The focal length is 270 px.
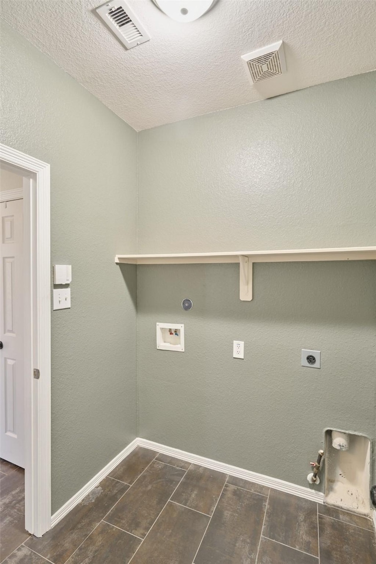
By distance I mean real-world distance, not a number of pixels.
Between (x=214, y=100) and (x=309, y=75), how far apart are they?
0.60m

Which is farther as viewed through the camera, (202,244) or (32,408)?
(202,244)

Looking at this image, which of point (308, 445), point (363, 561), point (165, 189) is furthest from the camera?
point (165, 189)

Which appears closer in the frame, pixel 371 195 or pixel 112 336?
pixel 371 195

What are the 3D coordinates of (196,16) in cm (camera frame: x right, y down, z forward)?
(4, -120, 122)

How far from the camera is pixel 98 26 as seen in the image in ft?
4.27

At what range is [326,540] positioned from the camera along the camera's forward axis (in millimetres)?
1458

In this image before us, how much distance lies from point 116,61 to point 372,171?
5.28 ft

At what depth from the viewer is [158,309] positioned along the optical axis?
221 centimetres

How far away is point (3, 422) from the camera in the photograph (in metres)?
2.14

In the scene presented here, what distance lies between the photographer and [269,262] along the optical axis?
72.3 inches

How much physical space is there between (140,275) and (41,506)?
5.13ft

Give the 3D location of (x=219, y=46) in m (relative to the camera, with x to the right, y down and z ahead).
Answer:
(0.16, -1.23, 1.40)

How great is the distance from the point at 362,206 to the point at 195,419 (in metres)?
1.87

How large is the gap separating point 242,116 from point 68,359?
6.57ft

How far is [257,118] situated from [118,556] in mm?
2694

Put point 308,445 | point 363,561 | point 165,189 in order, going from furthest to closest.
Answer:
1. point 165,189
2. point 308,445
3. point 363,561

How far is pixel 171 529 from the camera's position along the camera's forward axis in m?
1.52

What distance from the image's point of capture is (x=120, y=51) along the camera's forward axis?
145cm

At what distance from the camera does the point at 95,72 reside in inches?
63.1

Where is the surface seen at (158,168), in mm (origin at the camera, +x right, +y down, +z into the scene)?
(-241, -924, 2186)

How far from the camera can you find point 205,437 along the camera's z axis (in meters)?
2.04
